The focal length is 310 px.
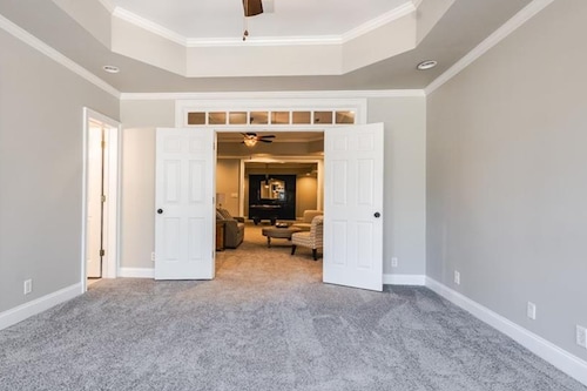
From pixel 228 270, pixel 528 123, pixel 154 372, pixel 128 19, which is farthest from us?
pixel 228 270

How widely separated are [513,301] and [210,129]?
142 inches

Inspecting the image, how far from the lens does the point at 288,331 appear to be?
2.56 metres

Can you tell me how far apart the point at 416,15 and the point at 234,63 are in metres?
1.87

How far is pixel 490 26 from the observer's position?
2.75m

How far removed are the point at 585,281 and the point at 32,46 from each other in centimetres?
451

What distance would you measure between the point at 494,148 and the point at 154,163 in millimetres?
3805

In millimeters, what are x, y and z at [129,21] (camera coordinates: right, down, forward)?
(-1660, -1742, 3009)

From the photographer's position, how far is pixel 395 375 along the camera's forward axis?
198 centimetres

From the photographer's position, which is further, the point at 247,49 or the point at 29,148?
the point at 247,49

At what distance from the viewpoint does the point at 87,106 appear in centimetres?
338

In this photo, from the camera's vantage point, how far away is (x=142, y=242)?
4.04 metres

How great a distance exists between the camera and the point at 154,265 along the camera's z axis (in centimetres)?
401

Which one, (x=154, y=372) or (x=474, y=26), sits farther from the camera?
(x=474, y=26)

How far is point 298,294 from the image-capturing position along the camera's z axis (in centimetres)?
362

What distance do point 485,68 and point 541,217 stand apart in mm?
1454

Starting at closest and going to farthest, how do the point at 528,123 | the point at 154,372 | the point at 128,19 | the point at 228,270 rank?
the point at 154,372 → the point at 528,123 → the point at 128,19 → the point at 228,270

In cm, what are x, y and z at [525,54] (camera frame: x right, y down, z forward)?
(172, -106, 256)

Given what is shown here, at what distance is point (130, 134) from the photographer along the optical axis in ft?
13.4

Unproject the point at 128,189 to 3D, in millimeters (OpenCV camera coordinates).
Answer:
(-2279, -79, 4048)

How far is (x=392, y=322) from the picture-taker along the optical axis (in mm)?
2864

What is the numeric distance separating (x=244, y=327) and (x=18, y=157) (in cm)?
243

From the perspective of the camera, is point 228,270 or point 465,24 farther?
point 228,270
